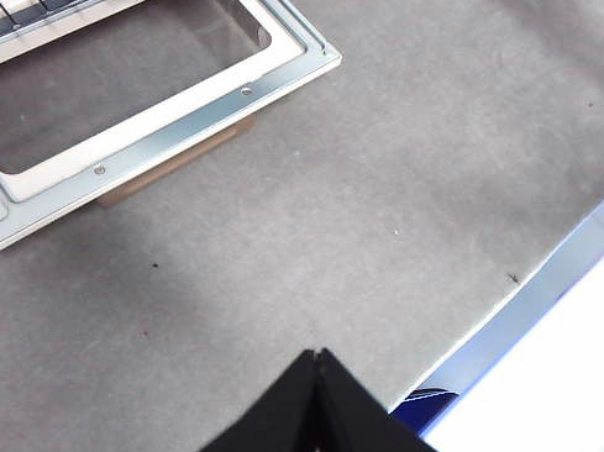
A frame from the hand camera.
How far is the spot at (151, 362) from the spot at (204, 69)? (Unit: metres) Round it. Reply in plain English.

The segment joining the spot at (151, 362) and the spot at (204, 69) has a length of 0.25 metres.

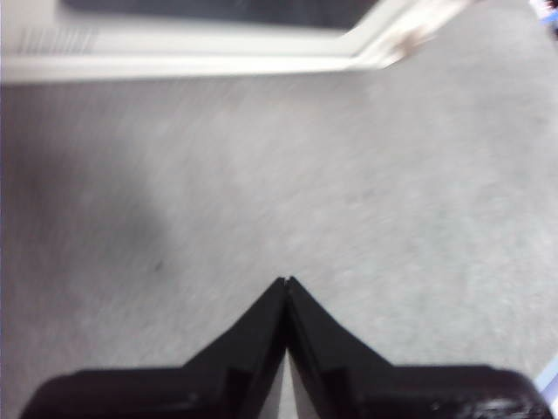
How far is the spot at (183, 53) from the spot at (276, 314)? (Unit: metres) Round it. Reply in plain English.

The segment joining the spot at (183, 53) and the spot at (276, 314) has a length of 0.24 metres.

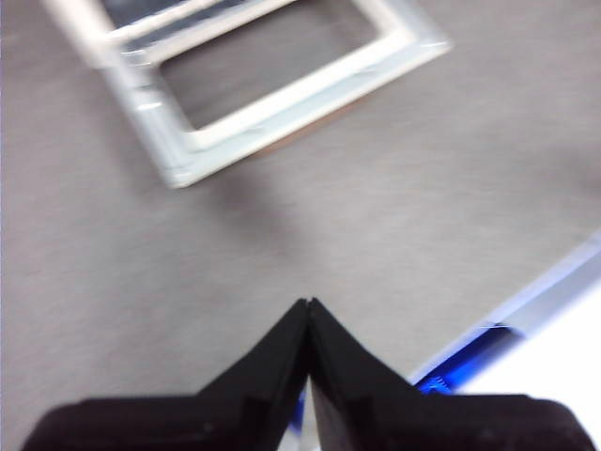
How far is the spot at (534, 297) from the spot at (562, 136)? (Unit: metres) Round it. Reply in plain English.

The segment joining the spot at (534, 297) and the spot at (562, 136) has a length of 0.17 metres.

